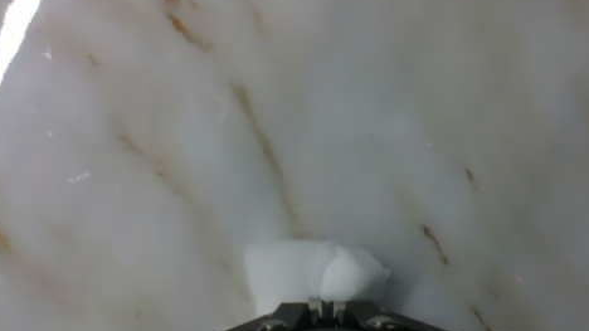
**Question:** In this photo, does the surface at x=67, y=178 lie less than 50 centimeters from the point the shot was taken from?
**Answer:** Yes.

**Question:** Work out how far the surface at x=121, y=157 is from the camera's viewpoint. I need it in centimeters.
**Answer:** 29.5 centimeters.

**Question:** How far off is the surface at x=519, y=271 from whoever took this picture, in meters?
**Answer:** 0.264 meters.

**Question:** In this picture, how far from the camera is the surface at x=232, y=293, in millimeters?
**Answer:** 285 millimeters.

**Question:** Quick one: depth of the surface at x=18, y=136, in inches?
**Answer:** 12.0 inches.

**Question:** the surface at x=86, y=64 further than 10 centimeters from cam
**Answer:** Yes.

